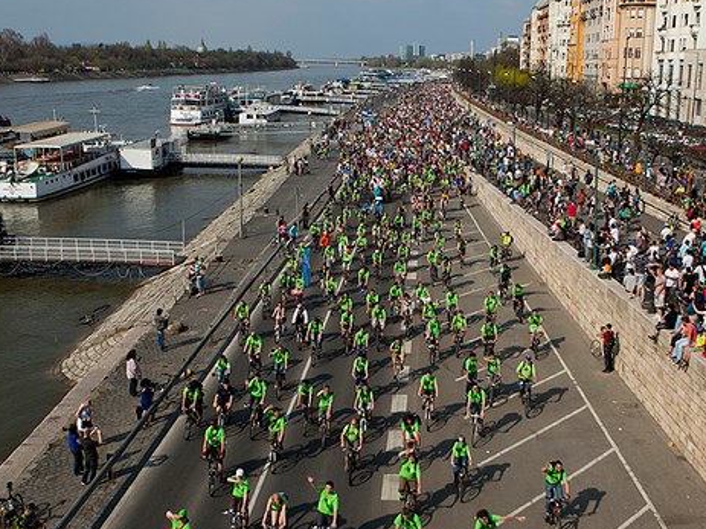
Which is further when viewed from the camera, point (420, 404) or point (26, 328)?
point (26, 328)

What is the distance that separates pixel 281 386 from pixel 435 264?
1187cm

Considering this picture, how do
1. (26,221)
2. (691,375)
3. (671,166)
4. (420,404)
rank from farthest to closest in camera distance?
(26,221) → (671,166) → (420,404) → (691,375)

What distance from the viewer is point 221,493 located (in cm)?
1563

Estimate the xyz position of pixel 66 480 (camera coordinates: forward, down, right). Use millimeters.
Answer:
(16600, 4556, -5993)

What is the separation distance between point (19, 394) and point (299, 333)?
9.47m

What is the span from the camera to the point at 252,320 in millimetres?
26095

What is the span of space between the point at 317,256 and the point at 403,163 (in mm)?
23338

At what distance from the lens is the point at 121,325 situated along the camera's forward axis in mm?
29789

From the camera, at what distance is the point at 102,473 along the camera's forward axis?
16.0m

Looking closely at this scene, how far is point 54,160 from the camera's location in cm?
6457

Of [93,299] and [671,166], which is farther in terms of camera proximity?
[671,166]

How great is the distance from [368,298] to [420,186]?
952 inches

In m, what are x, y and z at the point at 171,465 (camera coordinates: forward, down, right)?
(16.80, 4.34, -3.88)

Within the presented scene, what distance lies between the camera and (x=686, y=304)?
19.5 metres

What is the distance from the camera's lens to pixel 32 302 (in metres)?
35.8

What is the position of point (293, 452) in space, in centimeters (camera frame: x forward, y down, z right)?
(1714, 418, -130)

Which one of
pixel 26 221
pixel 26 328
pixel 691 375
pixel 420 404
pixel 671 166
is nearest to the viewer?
pixel 691 375

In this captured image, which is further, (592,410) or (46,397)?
(46,397)

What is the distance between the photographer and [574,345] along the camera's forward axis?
23.2 metres

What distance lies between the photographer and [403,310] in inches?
955

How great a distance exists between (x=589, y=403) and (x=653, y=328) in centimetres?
257

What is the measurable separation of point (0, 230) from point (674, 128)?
4400cm
